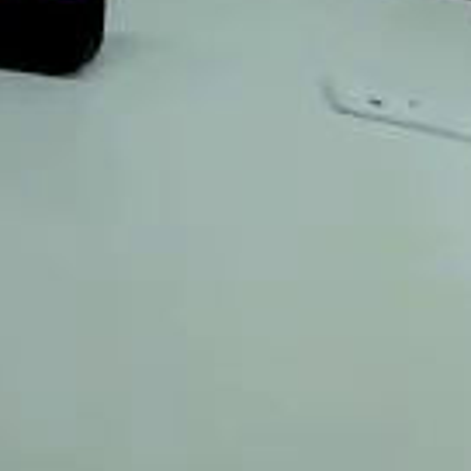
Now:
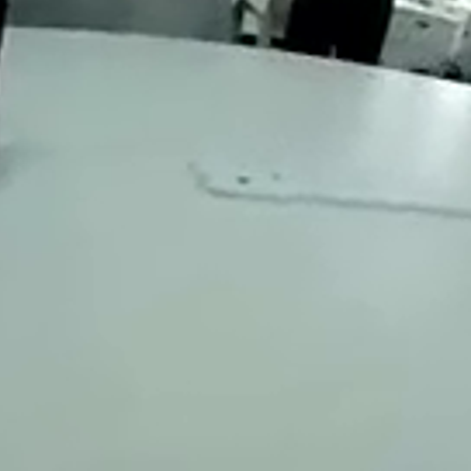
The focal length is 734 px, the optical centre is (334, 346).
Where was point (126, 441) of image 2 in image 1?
[198, 366]
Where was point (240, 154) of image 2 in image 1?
[375, 78]
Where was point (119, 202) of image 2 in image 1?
[237, 106]
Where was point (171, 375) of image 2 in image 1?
[264, 298]
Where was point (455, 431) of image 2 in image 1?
out of view
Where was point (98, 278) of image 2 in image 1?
[200, 181]
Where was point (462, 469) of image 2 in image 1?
out of view
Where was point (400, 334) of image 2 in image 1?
out of view
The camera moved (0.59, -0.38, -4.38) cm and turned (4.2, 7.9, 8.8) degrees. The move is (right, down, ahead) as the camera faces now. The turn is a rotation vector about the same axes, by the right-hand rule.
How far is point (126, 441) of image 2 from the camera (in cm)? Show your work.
Match in image 1: (198, 366)
Lens distortion: too large to triangulate
Depth ≈ 27.2 cm
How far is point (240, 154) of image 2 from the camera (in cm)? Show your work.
Match in image 1: (375, 78)
Lens distortion: too large to triangulate
Depth ≈ 59.8 cm
